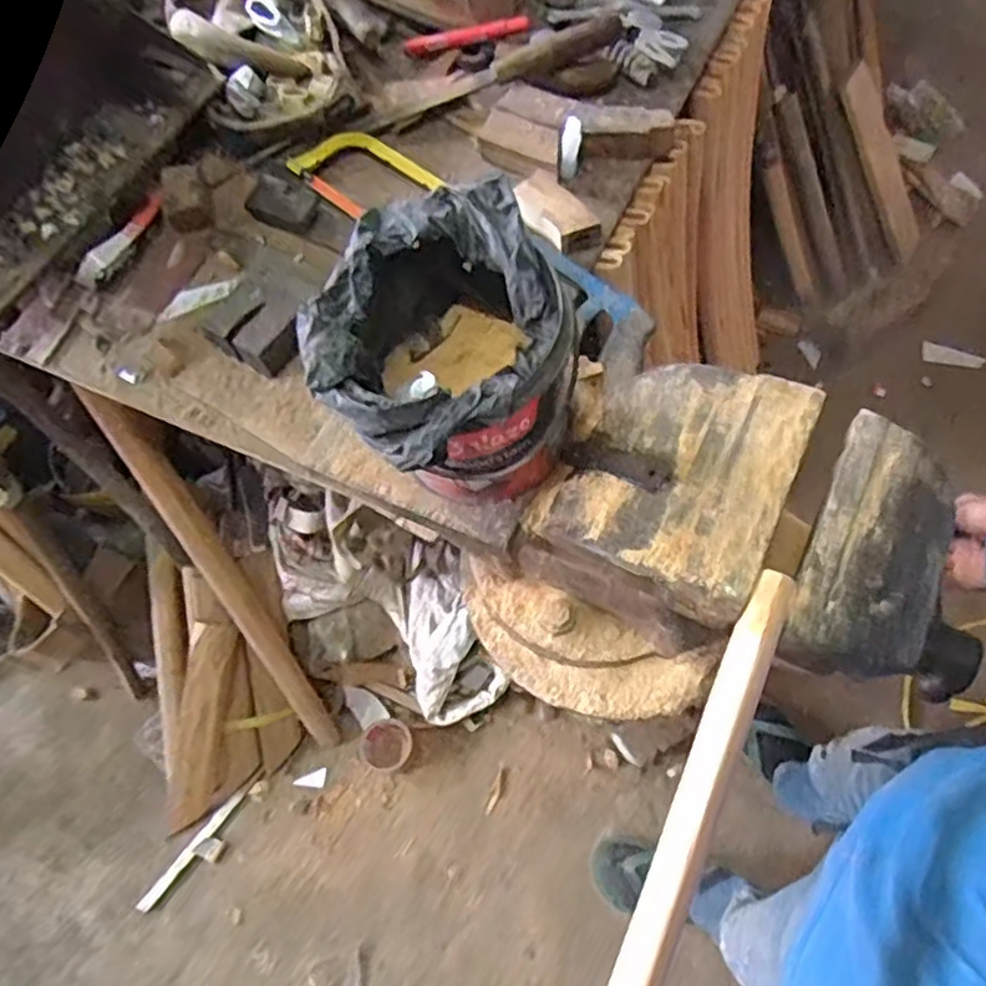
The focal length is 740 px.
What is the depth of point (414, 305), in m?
0.359
